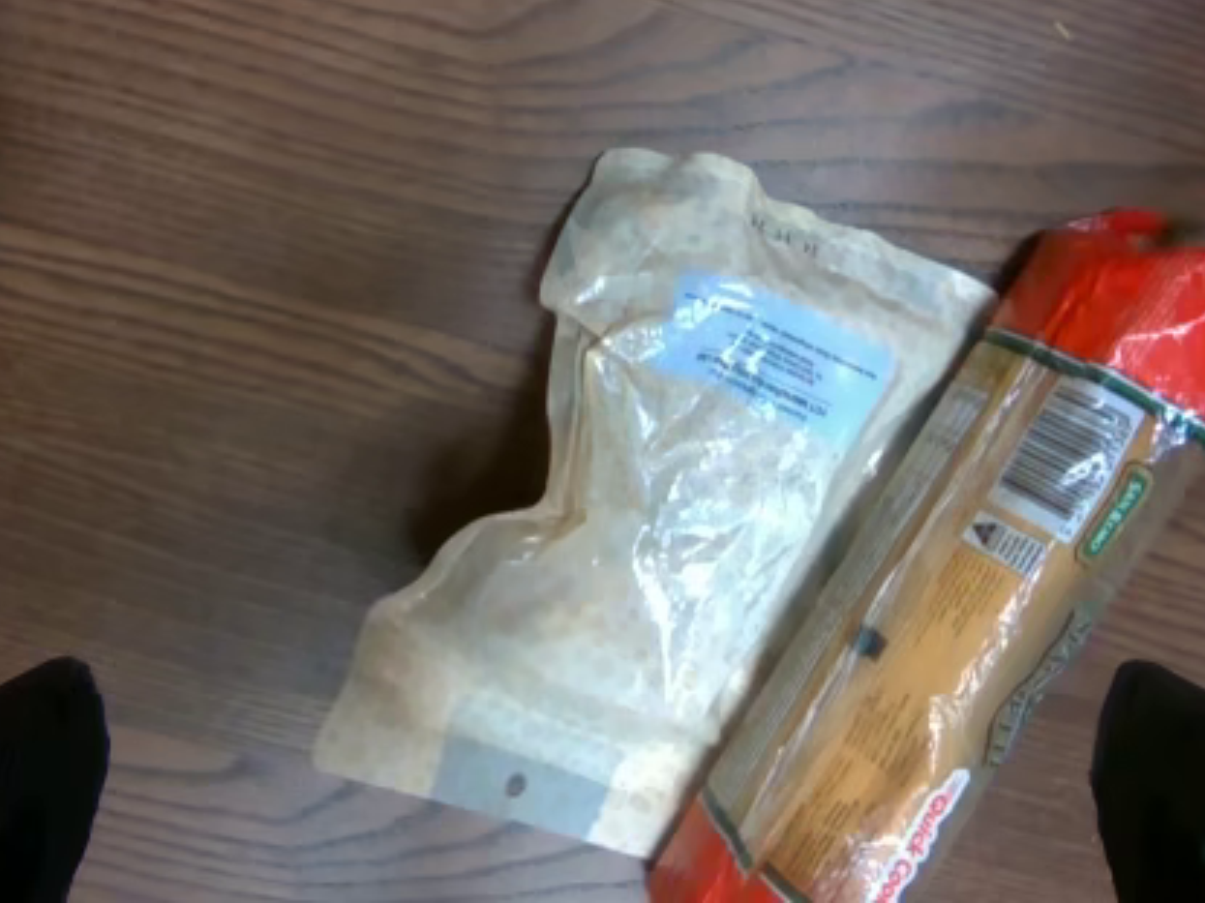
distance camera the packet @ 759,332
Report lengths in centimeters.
28.5 centimeters
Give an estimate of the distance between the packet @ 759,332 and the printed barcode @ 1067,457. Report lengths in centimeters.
9.5 centimeters
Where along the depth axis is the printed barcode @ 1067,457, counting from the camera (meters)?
0.271 meters
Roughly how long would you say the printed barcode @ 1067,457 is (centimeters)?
4.3 centimeters
